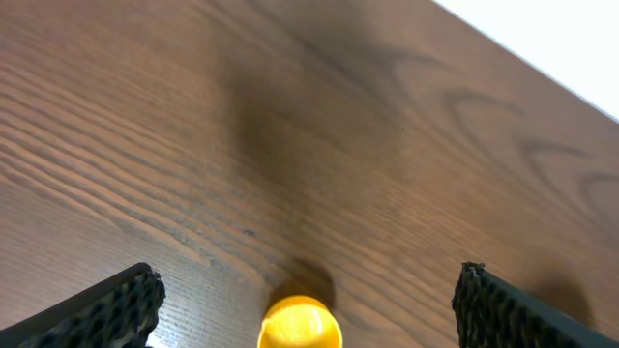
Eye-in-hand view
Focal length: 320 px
In the wrist camera frame, the gripper points at the bright yellow scoop seen at [300, 324] by going down.
The sideways correction needed to align the end effector with the bright yellow scoop seen at [300, 324] is 0.01 m to the left.
To be level with the bright yellow scoop seen at [300, 324], the gripper must still advance 0.11 m.
